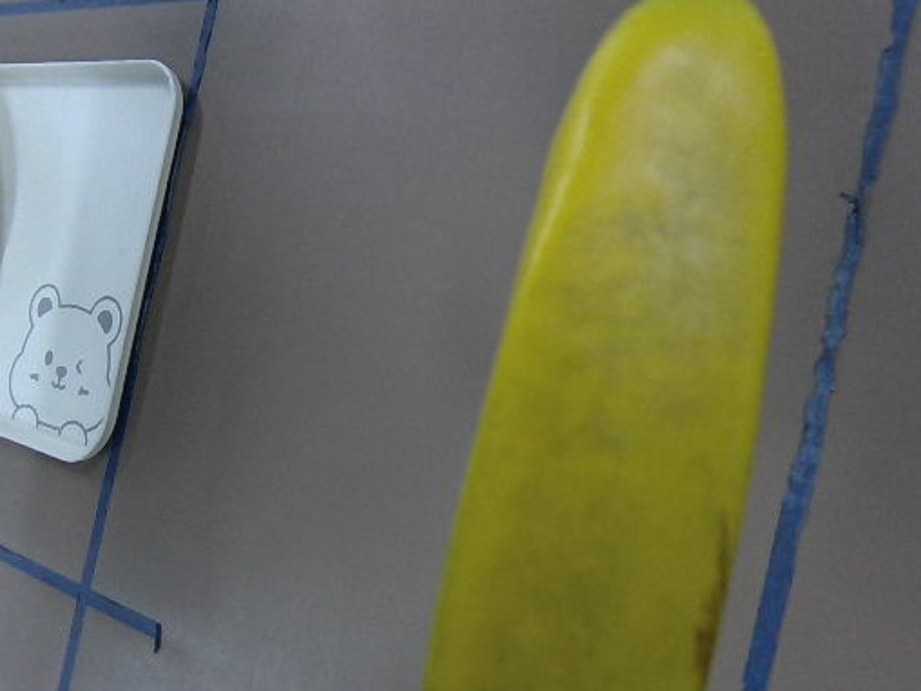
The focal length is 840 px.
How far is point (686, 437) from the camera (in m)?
0.119
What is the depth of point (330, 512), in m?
0.446
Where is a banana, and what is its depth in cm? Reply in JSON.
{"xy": [602, 503], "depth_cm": 11.8}
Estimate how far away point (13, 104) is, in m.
0.638
